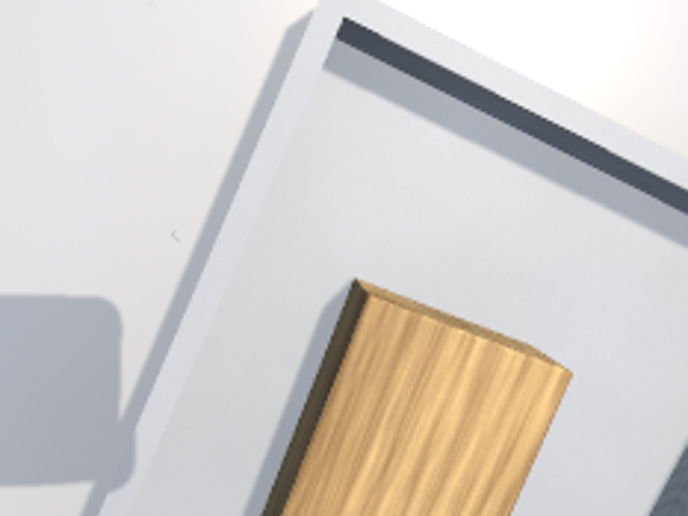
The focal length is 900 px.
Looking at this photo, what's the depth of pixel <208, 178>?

21 cm

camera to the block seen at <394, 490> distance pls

19 cm

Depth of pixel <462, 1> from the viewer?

22 cm

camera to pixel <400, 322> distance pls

19 cm

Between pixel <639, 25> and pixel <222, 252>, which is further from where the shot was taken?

pixel <639, 25>

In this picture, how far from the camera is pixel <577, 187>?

22 cm

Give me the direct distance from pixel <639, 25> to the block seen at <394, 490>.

12 cm

